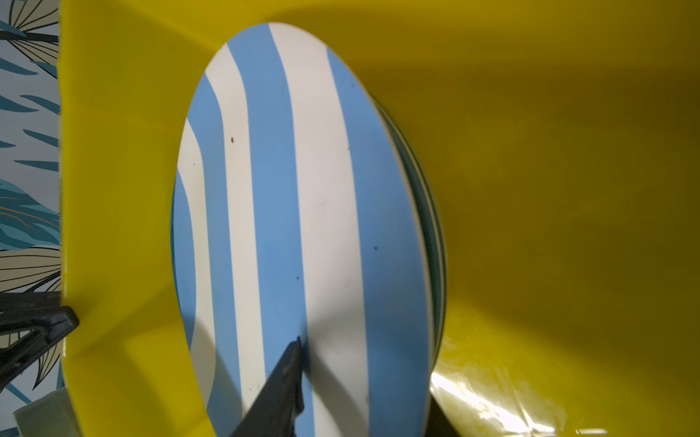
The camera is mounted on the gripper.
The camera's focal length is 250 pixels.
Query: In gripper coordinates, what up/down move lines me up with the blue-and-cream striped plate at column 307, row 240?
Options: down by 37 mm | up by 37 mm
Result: up by 37 mm
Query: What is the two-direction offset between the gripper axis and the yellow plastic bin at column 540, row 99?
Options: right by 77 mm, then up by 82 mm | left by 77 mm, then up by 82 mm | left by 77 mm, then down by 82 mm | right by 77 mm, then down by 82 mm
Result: right by 77 mm, then up by 82 mm
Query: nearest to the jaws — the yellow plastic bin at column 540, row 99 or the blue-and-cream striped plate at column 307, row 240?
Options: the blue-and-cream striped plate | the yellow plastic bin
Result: the blue-and-cream striped plate
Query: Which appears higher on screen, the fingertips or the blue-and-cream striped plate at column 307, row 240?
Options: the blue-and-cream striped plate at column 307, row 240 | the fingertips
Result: the blue-and-cream striped plate at column 307, row 240
